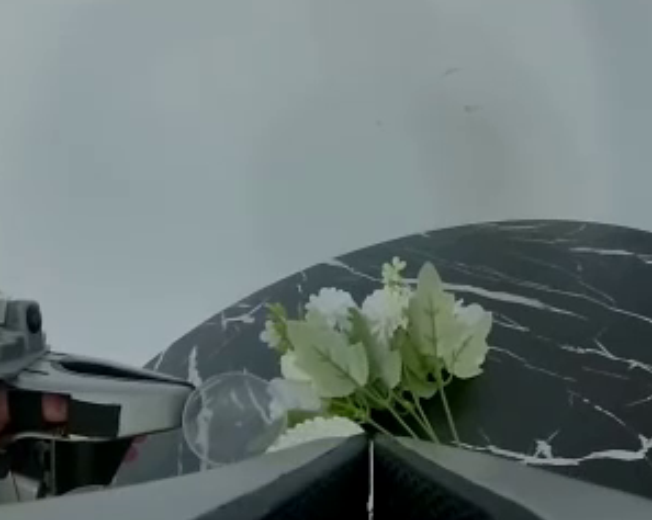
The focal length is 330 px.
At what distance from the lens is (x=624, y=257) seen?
28.5cm

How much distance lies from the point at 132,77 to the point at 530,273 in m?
0.859

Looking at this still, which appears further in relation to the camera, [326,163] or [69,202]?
[69,202]

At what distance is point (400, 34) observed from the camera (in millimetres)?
533

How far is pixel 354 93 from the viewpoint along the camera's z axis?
590mm

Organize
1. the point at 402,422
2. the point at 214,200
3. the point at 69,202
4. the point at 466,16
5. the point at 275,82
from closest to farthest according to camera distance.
the point at 402,422, the point at 466,16, the point at 275,82, the point at 214,200, the point at 69,202

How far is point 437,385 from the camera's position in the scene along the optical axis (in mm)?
222

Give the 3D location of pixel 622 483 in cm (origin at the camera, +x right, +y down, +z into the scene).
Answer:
(14.8, 11.4, 10.7)

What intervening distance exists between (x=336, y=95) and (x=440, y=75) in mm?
194

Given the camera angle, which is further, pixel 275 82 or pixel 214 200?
pixel 214 200

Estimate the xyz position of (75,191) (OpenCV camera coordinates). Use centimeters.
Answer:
(-65.7, -18.2, 77.9)

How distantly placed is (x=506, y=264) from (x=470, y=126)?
306 millimetres

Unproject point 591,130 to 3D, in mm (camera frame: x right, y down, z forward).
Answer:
(489, -255, 487)

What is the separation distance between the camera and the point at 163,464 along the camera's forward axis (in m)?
0.269

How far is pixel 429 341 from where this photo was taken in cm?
22.4

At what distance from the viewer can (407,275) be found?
1.537ft

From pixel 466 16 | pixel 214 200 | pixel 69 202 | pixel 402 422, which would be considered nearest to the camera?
pixel 402 422

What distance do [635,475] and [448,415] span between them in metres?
0.123

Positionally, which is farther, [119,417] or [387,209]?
[387,209]

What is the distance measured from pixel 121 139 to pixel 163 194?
171 mm

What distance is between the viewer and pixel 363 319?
24.3 centimetres

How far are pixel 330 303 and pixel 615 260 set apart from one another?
0.321m

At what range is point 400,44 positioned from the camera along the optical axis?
54.0cm
